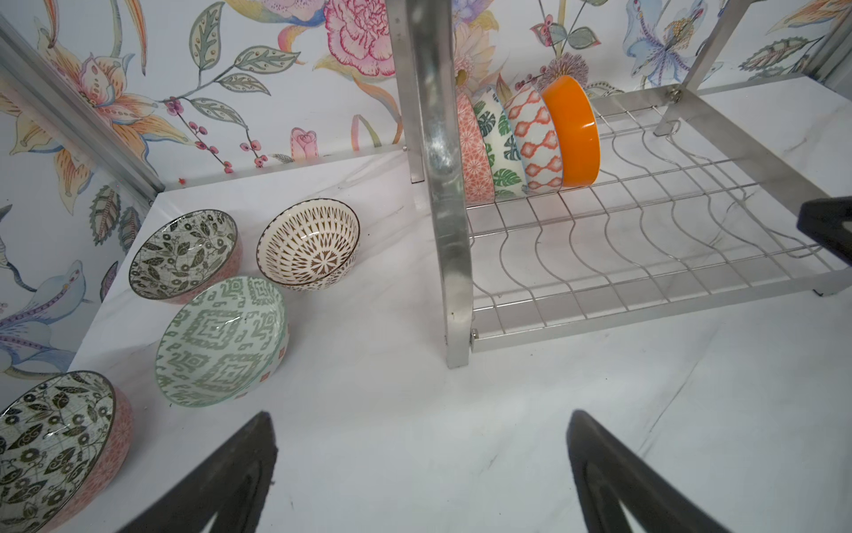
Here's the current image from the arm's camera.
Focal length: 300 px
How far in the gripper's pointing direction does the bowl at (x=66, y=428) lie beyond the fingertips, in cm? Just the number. 12.6
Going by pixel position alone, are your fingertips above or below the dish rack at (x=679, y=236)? below
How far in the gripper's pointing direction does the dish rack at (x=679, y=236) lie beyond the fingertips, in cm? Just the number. 26.3
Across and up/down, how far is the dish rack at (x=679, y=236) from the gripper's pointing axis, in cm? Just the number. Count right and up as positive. +30.9, -4.9
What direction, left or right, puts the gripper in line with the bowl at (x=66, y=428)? left
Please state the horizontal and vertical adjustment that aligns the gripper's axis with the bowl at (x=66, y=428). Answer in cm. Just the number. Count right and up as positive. -32.9, -17.0
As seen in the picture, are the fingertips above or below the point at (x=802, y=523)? above
